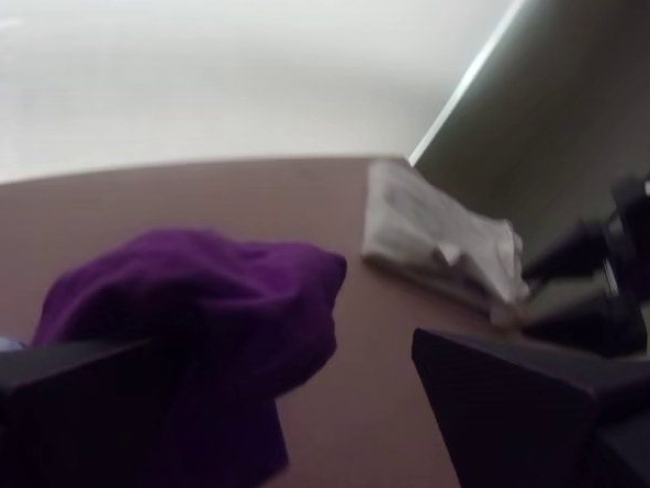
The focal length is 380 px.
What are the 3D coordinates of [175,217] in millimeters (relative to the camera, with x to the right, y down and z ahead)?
(-171, -31, 410)

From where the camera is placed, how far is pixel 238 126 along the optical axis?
647mm

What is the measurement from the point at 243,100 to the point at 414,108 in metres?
0.494

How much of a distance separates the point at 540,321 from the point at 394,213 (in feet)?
1.007

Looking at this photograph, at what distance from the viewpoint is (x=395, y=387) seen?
0.395 meters

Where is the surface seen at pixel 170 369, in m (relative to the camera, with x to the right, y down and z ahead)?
(-0.040, 0.033, 0.090)

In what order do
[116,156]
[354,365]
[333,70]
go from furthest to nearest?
1. [333,70]
2. [116,156]
3. [354,365]

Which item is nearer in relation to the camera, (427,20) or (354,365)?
(354,365)

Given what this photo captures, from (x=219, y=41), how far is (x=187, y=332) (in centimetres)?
52.2

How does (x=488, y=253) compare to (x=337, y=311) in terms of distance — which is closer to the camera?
(x=337, y=311)

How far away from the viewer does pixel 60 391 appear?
0.155ft

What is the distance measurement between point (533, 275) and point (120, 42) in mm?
559

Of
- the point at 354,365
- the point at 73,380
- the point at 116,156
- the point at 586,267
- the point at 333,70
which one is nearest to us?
the point at 73,380

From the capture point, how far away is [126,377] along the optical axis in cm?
6.9

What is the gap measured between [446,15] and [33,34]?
78.0 cm

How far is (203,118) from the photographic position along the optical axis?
58.4cm

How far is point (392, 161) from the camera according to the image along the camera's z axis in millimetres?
767

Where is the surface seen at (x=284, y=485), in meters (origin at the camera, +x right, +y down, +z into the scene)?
(-0.031, 0.203, 0.272)

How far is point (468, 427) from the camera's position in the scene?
7.9 centimetres

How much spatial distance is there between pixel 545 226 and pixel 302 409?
1782 mm

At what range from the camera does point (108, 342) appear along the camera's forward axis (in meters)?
0.071

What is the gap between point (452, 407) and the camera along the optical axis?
8.6 cm

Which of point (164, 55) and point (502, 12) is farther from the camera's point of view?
point (502, 12)
